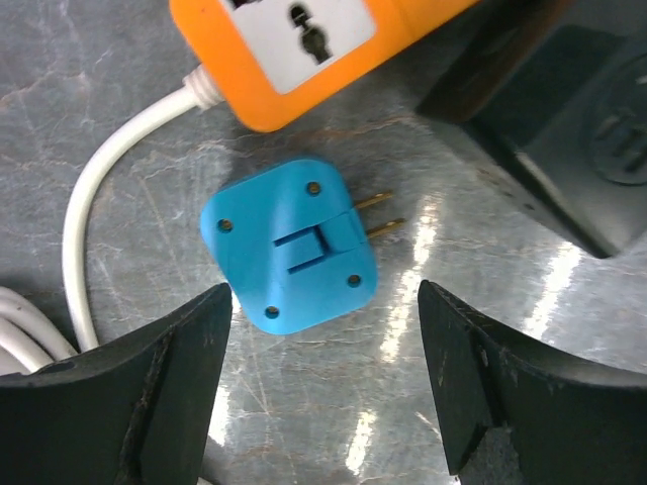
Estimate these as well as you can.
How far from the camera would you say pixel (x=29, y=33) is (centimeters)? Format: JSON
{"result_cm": 13.8}

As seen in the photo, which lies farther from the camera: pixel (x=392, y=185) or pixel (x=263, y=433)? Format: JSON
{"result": "pixel (x=263, y=433)"}

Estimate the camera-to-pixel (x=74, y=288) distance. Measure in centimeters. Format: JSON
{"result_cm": 16.8}

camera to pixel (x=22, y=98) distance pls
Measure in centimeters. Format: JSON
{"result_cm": 14.6}

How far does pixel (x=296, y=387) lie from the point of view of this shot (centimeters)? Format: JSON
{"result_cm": 19.3}

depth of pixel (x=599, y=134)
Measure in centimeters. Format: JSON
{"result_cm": 9.4}

